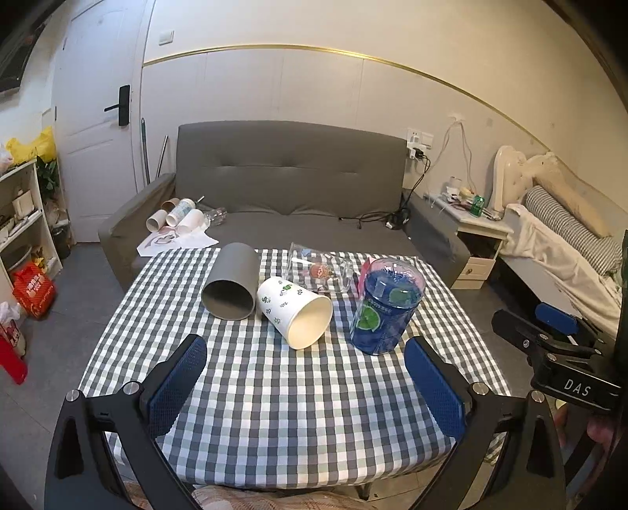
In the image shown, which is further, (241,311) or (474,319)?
(474,319)

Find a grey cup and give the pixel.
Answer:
(232, 283)

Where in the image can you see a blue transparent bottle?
(387,308)

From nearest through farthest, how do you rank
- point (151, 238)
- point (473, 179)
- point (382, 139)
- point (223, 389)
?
1. point (223, 389)
2. point (151, 238)
3. point (382, 139)
4. point (473, 179)

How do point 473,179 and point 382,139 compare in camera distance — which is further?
point 473,179

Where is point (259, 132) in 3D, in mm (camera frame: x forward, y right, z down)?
(988, -214, -640)

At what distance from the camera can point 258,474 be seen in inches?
6.15

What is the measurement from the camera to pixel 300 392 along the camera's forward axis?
238mm

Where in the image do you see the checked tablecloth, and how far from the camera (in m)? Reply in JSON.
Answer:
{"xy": [275, 396], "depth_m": 0.230}

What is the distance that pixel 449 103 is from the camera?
3.145 feet

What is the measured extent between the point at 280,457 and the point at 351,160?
115.7 cm

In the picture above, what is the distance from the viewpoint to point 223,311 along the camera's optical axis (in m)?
0.320

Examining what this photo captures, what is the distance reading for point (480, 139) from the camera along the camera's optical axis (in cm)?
106.0

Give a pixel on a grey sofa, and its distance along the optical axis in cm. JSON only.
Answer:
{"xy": [287, 188], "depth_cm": 110.2}

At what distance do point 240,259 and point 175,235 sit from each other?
727mm

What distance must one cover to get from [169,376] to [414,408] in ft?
0.856

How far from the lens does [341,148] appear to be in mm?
1041

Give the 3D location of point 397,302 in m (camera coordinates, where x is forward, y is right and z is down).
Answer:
(0.240, 0.097, 0.036)

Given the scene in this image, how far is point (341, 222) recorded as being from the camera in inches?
43.85

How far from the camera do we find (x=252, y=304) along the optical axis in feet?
0.988

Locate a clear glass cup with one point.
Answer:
(320,269)

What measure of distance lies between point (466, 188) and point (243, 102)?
1.435 meters
